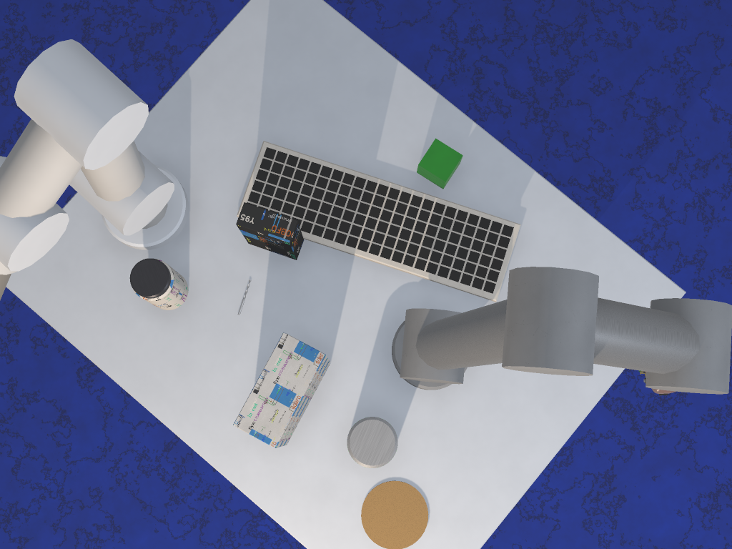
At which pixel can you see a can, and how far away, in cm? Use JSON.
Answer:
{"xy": [372, 442], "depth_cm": 149.1}

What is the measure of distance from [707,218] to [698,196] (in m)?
0.059

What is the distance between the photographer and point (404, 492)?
1.585 m

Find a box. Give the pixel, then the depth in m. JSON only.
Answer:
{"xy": [282, 392], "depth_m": 1.402}

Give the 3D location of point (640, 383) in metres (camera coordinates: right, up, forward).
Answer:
(0.656, -0.261, 2.462)

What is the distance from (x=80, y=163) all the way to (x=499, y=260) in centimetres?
70.6

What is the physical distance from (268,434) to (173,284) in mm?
275

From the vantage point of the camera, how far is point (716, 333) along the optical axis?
116.8 centimetres

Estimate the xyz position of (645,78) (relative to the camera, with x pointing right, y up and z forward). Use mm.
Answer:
(699, 490, 2570)

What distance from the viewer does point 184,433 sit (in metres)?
1.602

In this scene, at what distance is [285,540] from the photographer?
2409 millimetres

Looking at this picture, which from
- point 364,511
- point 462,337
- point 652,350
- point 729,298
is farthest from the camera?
point 729,298

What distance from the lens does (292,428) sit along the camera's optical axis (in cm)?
153.5

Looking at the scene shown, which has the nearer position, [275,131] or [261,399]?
[261,399]

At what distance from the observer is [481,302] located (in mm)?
1631

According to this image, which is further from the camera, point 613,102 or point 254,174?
point 613,102

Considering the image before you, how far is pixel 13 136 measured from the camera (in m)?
2.547

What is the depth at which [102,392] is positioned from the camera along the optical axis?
245.8 centimetres

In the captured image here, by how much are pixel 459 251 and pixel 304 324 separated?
27.1 centimetres
